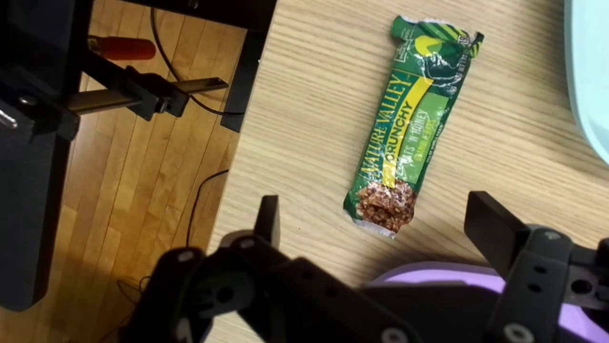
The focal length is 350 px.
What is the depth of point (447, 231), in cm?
24.0
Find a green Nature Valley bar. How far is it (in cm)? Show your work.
Location: (404, 128)
Endpoints: (361, 224), (441, 22)
Span in the image = sqrt((441 - 361)^2 + (224 - 22)^2) = 217 px
True span: about 13.0 cm
Depth = focal length * true span / span in the image = 350 * 13.0 / 217 = 21.0 cm
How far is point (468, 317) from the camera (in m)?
0.083
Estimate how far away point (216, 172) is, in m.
1.070
